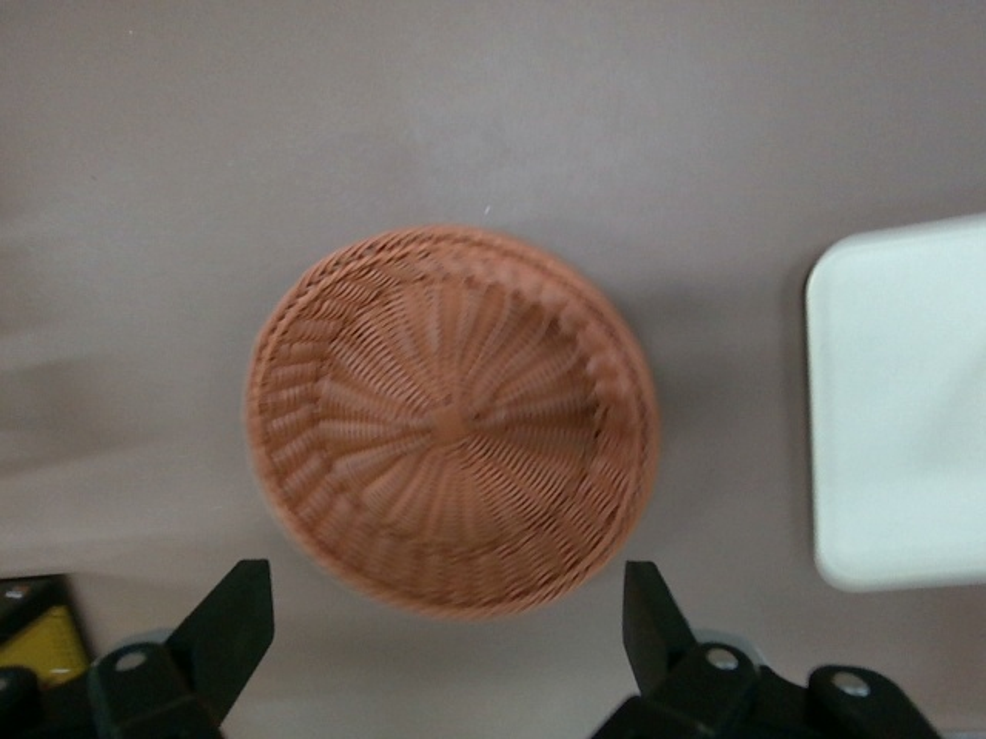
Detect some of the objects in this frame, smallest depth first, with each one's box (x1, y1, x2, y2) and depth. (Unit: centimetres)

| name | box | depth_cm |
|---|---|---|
| white plastic tray | [806, 216, 986, 590] | 41.5 |
| brown wicker basket | [246, 226, 658, 619] | 45.8 |
| black and yellow box | [0, 574, 91, 687] | 52.6 |

